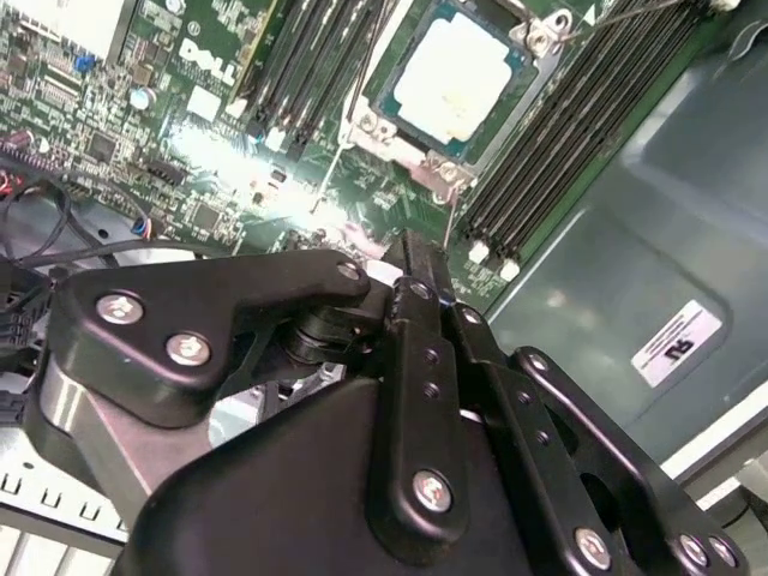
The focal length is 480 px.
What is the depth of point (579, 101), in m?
0.23
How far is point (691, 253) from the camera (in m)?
0.17
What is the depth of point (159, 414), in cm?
6.5
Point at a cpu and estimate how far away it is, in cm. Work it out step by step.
Position in the image: (463, 78)
Opposite edges: (413, 54), (493, 104)
Span in pixels = √((493 − 413)² + (104 − 54)²) = 94 px
Real span ≈ 4.4 cm
Depth = focal length × real span / span in pixels = 480 × 4.4 / 94 = 22.5 cm
